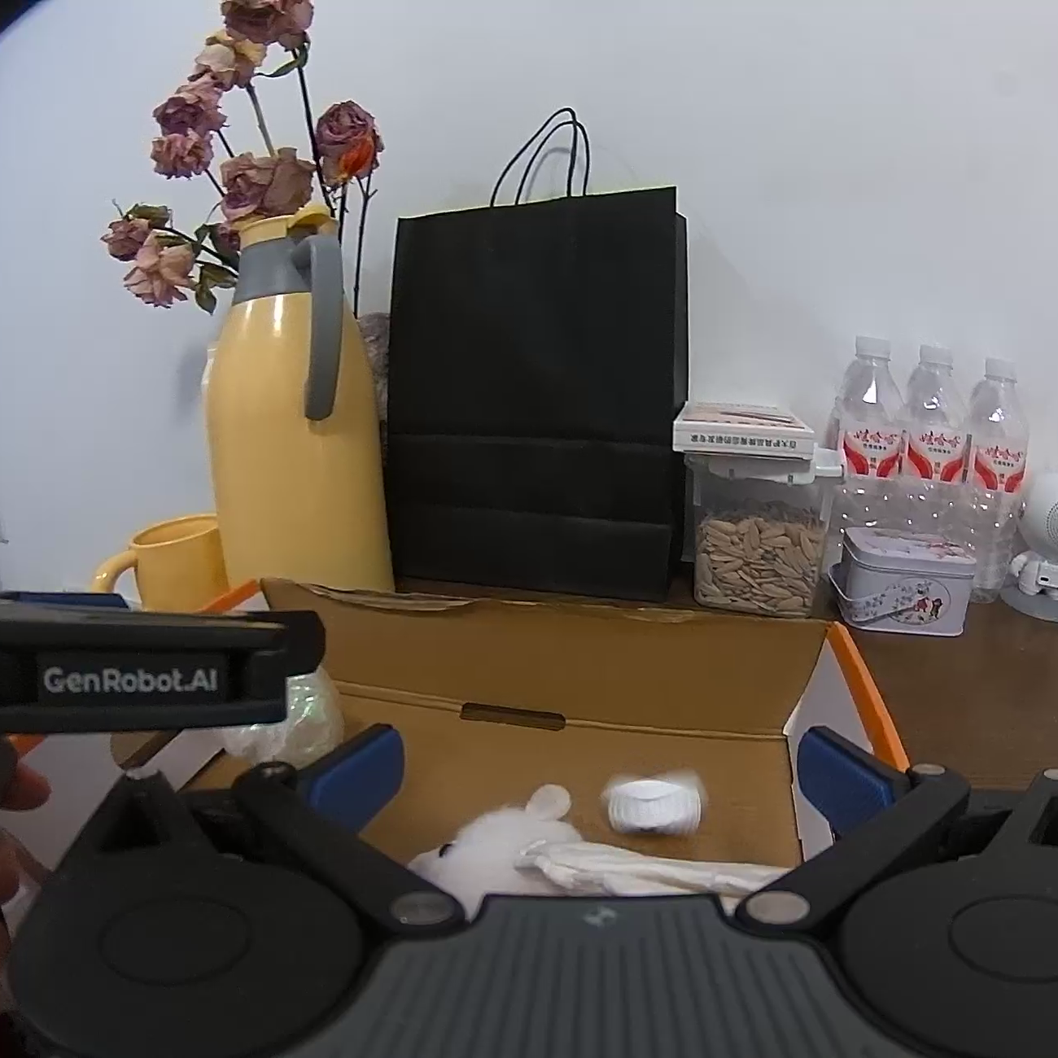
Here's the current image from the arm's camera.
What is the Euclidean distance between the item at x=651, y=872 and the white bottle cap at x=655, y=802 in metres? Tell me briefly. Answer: Somewhere around 0.111 meters.
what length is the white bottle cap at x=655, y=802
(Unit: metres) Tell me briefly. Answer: 0.041 meters end to end.
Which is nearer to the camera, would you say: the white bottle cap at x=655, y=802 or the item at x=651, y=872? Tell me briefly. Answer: The item at x=651, y=872 is closer to the camera.
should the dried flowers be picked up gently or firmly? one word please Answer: gently
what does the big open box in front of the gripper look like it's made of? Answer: corrugated cardboard
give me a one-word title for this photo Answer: clutter
